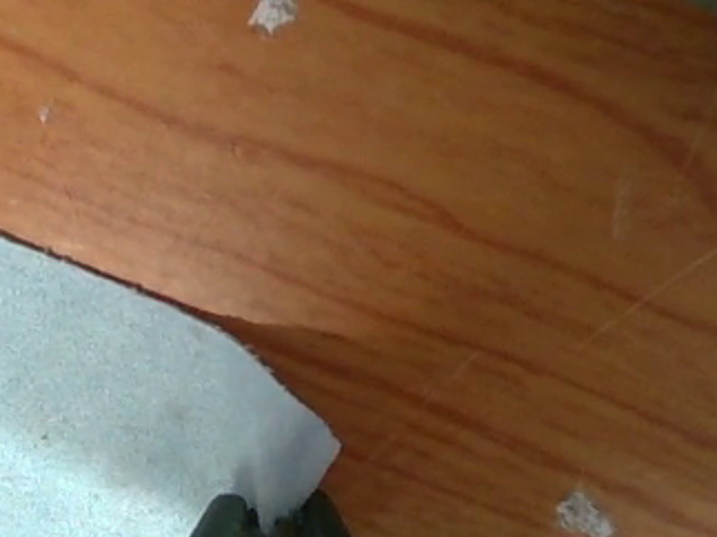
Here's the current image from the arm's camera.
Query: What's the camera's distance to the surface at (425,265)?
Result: Approximately 9 cm.
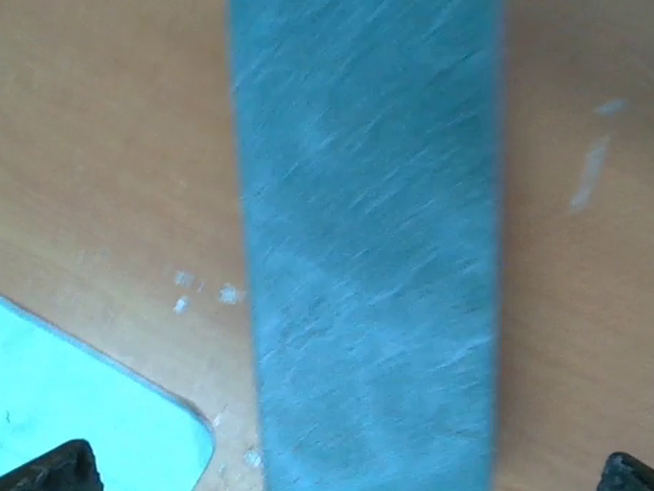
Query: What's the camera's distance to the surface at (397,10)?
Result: Approximately 13 cm.
